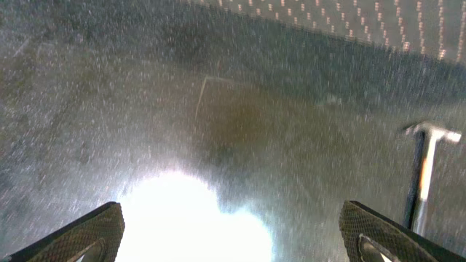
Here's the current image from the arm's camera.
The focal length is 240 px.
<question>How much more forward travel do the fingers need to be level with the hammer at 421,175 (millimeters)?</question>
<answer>182 mm</answer>
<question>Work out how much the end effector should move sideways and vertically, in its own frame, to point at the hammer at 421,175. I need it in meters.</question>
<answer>Right 0.250 m, down 0.124 m</answer>
